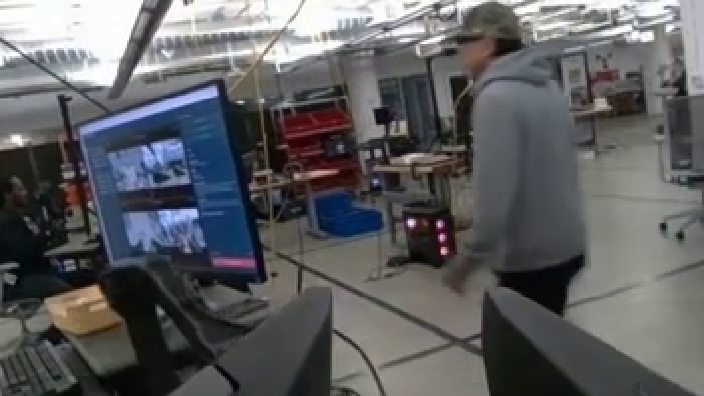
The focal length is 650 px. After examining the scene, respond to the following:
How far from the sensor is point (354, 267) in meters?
5.561

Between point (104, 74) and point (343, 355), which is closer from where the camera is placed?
point (343, 355)

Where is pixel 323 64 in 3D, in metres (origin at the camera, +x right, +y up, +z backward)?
(-0.262, 1.210, -5.875)

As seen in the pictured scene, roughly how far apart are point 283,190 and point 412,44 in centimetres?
183.2

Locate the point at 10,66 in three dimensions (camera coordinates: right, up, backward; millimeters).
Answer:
(-2833, 1090, -5313)

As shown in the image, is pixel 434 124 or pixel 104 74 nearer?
pixel 104 74

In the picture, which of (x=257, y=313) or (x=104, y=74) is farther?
(x=104, y=74)

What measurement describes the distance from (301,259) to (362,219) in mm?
819

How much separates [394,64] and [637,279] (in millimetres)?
2840

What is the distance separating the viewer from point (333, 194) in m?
6.404

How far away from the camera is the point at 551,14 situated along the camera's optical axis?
586.4 cm

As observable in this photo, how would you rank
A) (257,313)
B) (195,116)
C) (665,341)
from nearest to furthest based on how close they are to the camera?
(195,116), (257,313), (665,341)

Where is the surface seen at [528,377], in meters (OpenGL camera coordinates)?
(0.023, -0.023, -0.084)

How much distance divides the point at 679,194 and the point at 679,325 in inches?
123.93

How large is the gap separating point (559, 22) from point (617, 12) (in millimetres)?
542

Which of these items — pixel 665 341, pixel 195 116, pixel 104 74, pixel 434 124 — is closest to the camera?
pixel 195 116

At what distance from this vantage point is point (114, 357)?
1.418m

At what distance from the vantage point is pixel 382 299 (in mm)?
4712

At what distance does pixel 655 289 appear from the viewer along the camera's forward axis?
162.02 inches

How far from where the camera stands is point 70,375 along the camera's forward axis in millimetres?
1408

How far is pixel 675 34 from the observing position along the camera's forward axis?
5.881m

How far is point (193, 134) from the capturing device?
53.36 inches

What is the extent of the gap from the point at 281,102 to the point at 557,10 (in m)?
2.641
